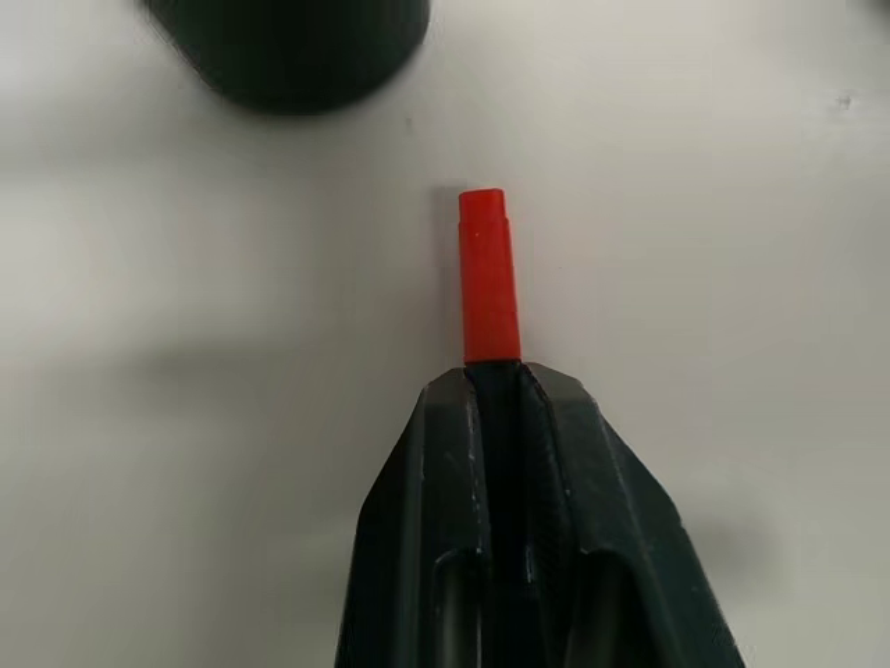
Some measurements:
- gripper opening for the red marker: 0.4 in
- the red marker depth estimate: 4.1 in
